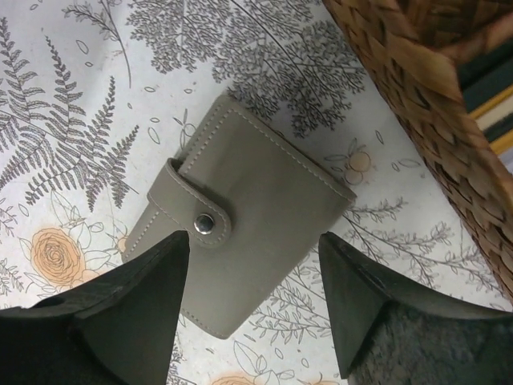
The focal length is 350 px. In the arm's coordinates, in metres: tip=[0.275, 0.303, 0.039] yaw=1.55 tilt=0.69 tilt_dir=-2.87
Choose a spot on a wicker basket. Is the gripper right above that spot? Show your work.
Wicker basket: at (413, 38)
Going straight down, the gripper lands at: (260, 228)
Error right in the picture ≈ 0.051 m
Error up in the picture ≈ 0.068 m
Picture right, in the arm's axes = (cos(yaw), sin(yaw)) = (cos(1.55), sin(1.55)) = (0.021, 1.000)
Picture up, in the arm's axes = (-sin(yaw), cos(yaw)) = (-1.000, 0.021)
Move = error right * picture right + error up * picture up = 0.051 * (0.021, 1.000) + 0.068 * (-1.000, 0.021) = (-0.067, 0.052) m
New position = tip + move = (0.275, 0.303) + (-0.067, 0.052) = (0.208, 0.355) m
Length of the move = sqrt((-0.067)^2 + 0.052^2) = 0.085 m
Lined up (within 0.02 m)? 0.085 >= 0.02, so no
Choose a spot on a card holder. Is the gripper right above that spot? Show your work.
Card holder: at (240, 192)
Going straight down, the gripper lands at: (260, 228)
Error right in the picture ≈ -0.008 m
Error up in the picture ≈ 0.018 m
Picture right, in the arm's axes = (cos(yaw), sin(yaw)) = (cos(1.55), sin(1.55)) = (0.021, 1.000)
Picture up, in the arm's axes = (-sin(yaw), cos(yaw)) = (-1.000, 0.021)
Move = error right * picture right + error up * picture up = -0.008 * (0.021, 1.000) + 0.018 * (-1.000, 0.021) = (-0.018, -0.008) m
New position = tip + move = (0.275, 0.303) + (-0.018, -0.008) = (0.257, 0.295) m
Length of the move = sqrt((-0.018)^2 + (-0.008)^2) = 0.01970 m
Lined up (within 0.02 m)? 0.01970 < 0.02, so yes
